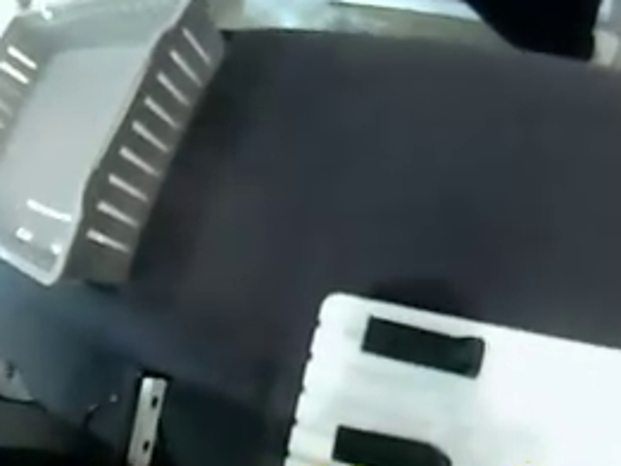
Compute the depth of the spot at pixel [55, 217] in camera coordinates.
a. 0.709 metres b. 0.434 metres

b. 0.434 metres

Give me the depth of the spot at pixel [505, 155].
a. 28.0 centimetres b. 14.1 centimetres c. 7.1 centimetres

a. 28.0 centimetres

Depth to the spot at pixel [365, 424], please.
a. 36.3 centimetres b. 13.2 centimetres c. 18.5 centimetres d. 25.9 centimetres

d. 25.9 centimetres

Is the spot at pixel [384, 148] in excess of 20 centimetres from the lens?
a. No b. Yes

b. Yes

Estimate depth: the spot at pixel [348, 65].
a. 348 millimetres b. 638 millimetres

a. 348 millimetres

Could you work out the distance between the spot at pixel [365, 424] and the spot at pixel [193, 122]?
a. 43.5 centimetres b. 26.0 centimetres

b. 26.0 centimetres

